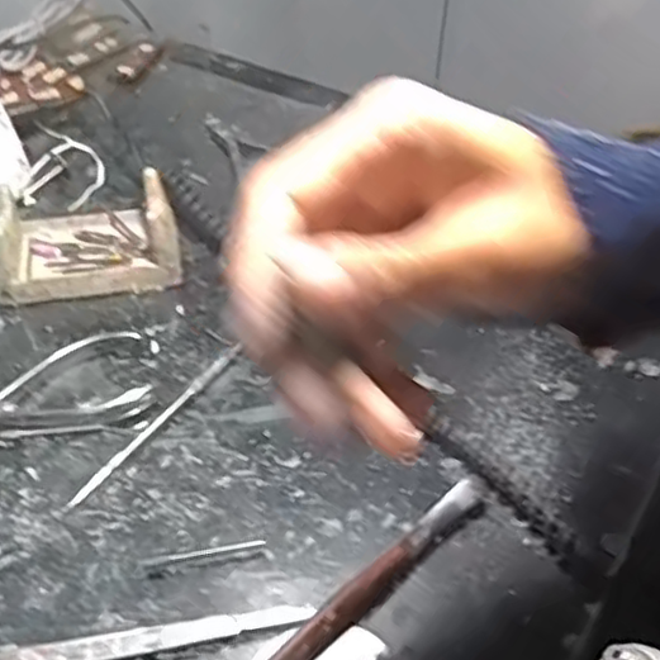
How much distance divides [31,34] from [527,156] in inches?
22.59

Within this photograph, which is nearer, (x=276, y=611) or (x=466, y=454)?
(x=276, y=611)

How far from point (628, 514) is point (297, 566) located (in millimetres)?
147

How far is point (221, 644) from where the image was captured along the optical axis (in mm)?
301

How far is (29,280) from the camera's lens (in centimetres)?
43.6

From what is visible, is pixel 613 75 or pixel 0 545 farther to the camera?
pixel 613 75

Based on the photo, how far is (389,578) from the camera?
1.046 ft

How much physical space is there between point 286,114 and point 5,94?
20.9 cm

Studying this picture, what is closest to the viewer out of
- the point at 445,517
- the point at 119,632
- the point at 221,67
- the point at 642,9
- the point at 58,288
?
the point at 119,632

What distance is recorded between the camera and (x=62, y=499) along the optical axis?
0.35m

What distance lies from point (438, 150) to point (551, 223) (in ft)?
0.10

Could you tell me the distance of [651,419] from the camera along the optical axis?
38.9 centimetres

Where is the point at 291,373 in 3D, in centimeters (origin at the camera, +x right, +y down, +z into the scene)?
(-0.9, 1.0, 18.3)

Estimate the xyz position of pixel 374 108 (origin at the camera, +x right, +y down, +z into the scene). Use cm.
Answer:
(1.1, -5.4, 20.0)

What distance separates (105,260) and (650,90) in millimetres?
648

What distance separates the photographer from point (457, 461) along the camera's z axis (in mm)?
371

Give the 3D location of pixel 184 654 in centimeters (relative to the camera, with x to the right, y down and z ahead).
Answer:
(-5.4, 12.1, 29.8)

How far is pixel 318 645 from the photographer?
29.6cm

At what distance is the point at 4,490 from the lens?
34.9 centimetres

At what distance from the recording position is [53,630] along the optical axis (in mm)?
304

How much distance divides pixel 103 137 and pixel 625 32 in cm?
53.1

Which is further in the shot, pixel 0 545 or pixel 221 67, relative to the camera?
pixel 221 67

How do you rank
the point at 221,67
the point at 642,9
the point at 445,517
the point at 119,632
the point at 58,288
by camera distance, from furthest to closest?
1. the point at 642,9
2. the point at 221,67
3. the point at 58,288
4. the point at 445,517
5. the point at 119,632
